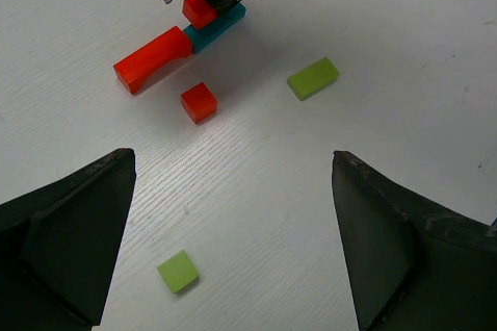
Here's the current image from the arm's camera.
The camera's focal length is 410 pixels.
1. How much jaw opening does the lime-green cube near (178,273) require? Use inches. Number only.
1.1
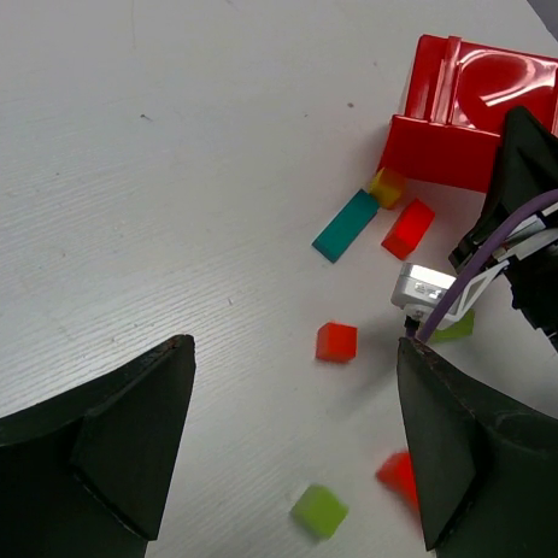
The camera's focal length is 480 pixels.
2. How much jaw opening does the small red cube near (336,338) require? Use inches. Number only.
1.2
